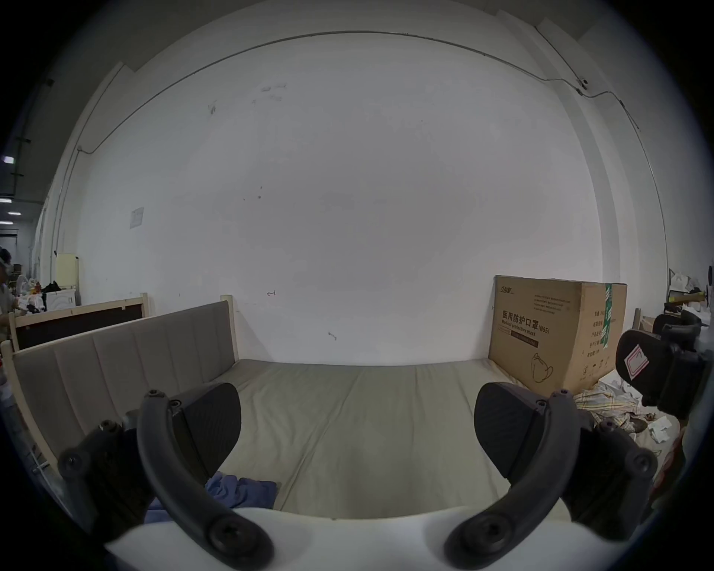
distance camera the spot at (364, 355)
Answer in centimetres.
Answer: 108.0 centimetres
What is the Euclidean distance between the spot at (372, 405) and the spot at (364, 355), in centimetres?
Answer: 37.8 centimetres
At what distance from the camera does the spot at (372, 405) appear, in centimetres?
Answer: 71.1 centimetres
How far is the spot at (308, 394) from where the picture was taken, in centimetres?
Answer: 77.3 centimetres
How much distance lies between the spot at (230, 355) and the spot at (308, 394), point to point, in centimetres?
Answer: 54.5 centimetres
